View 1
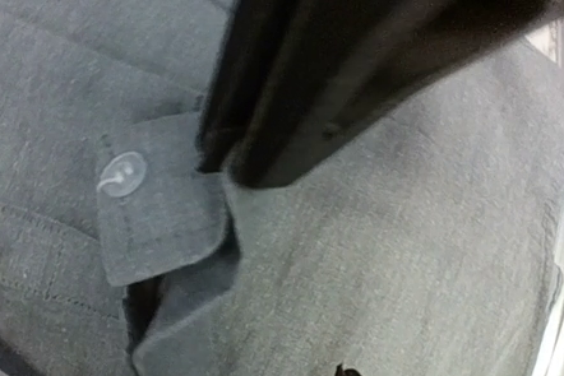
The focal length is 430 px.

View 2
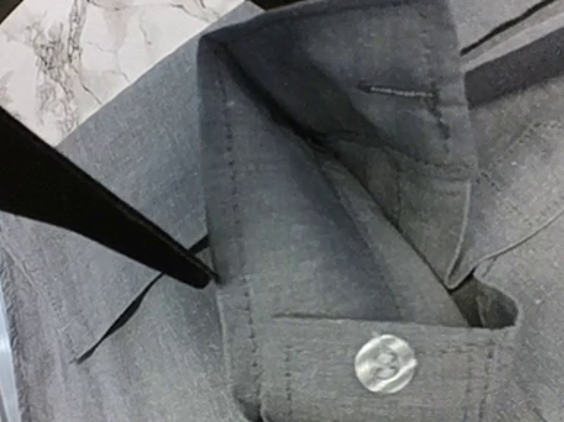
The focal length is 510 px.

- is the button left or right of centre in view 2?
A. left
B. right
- B. right
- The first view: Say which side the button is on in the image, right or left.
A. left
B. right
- A. left
